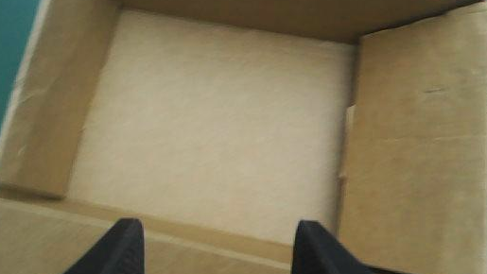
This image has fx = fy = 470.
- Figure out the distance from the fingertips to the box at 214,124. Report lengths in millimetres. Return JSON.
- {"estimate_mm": 269}
